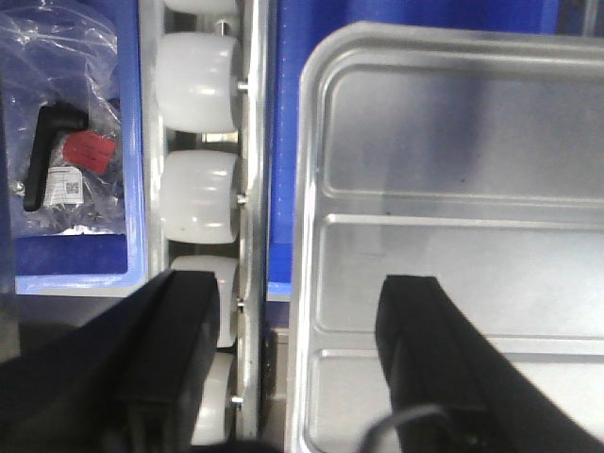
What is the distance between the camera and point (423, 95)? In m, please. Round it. 0.13 m.
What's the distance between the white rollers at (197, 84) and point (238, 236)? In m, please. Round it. 0.05 m.
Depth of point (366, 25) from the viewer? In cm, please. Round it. 12 cm.
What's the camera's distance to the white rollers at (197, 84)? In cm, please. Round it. 14 cm.
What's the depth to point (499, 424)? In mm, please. 66 mm.
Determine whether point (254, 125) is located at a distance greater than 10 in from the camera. No.
